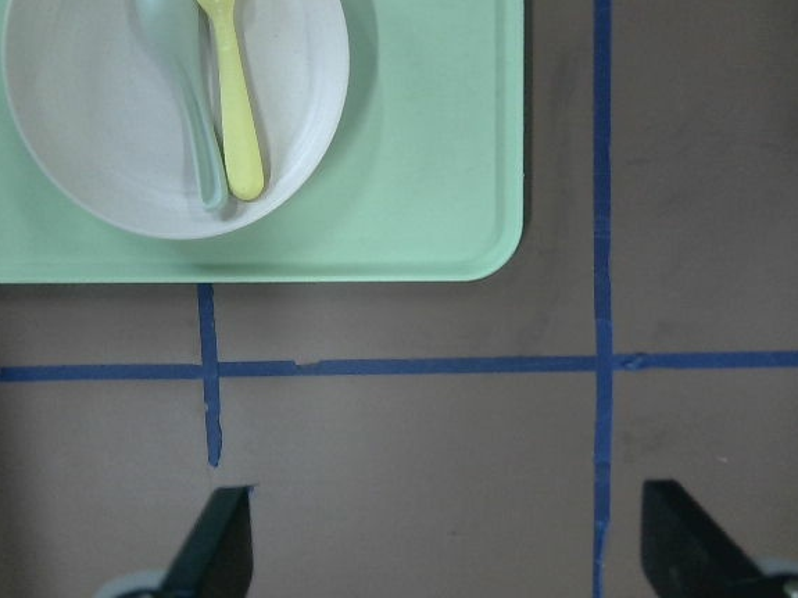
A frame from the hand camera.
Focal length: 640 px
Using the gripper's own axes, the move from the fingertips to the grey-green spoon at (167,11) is 6 inches left, 7 inches up and 9 inches forward.
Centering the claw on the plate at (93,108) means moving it 8 inches left and 5 inches up.
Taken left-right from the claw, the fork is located 4 inches left.
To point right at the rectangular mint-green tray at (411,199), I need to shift 0 inches left and 3 inches up.
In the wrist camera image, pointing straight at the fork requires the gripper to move up.
